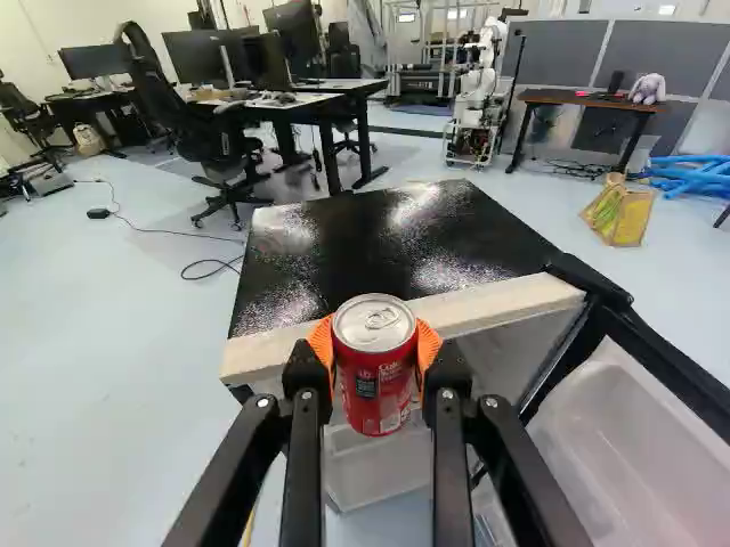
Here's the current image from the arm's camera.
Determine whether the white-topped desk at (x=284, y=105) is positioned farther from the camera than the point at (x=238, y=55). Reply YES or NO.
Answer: NO
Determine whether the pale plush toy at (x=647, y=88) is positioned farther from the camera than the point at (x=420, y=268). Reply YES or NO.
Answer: YES
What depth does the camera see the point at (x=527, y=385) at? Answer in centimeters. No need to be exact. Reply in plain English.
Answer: The point at (x=527, y=385) is at a depth of 50 centimeters.
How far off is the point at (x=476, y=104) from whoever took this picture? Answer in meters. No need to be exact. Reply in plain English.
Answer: The camera sees the point at (x=476, y=104) at a depth of 2.47 meters.
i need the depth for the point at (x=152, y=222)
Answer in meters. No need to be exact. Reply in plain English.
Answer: The distance from the camera to the point at (x=152, y=222) is 2.24 meters.
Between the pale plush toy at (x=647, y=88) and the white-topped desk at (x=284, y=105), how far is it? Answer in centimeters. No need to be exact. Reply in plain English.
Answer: The estimated distance from the pale plush toy at (x=647, y=88) to the white-topped desk at (x=284, y=105) is 263 centimeters.
